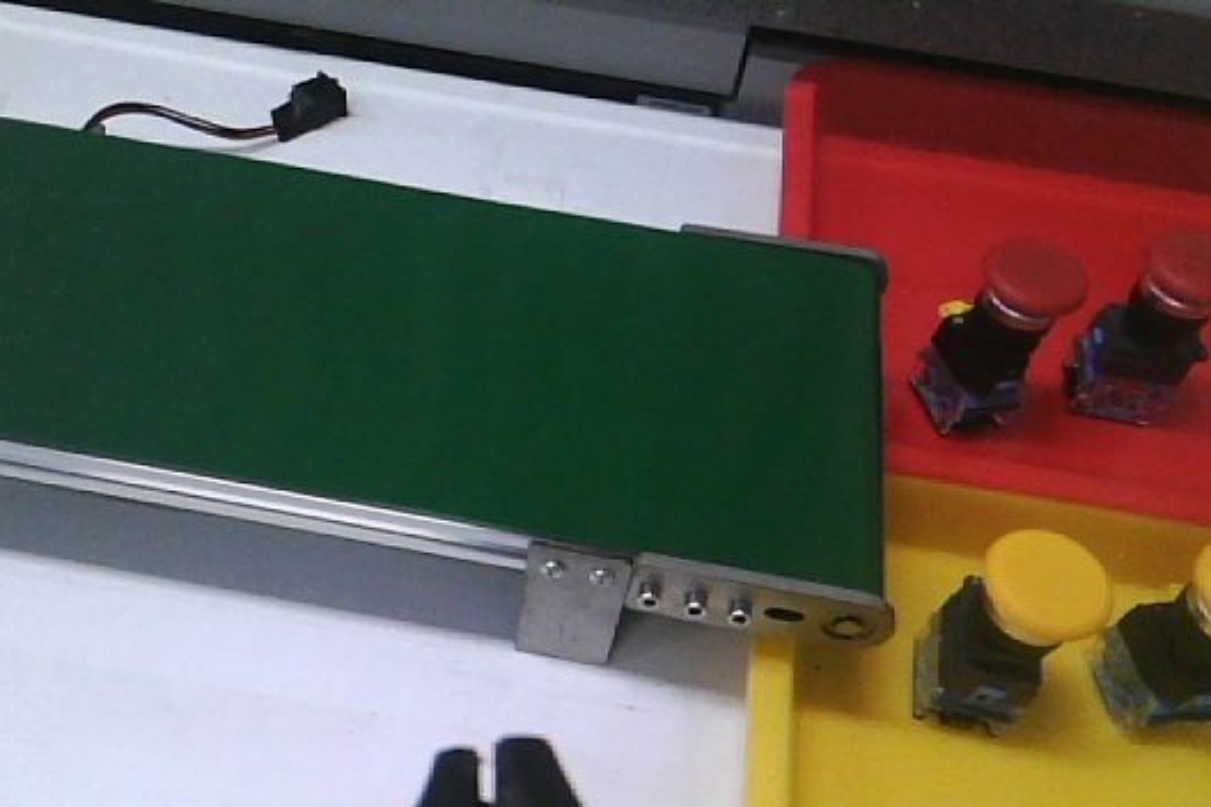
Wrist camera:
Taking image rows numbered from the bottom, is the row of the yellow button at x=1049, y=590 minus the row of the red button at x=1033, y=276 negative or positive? negative
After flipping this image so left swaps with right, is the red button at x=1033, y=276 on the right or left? left
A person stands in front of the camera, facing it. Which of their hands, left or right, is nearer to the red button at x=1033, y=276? left
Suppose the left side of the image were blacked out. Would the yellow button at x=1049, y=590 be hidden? no
